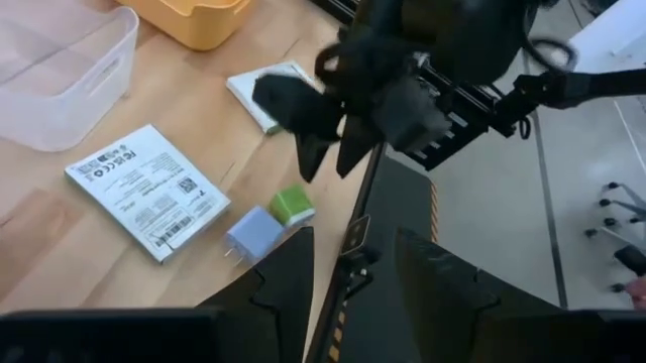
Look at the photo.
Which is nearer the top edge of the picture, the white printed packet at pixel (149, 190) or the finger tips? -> the white printed packet at pixel (149, 190)
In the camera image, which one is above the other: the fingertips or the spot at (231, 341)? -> the fingertips
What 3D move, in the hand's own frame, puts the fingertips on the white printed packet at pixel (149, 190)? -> left 6.5 in, down 1.8 in, forward 6.7 in
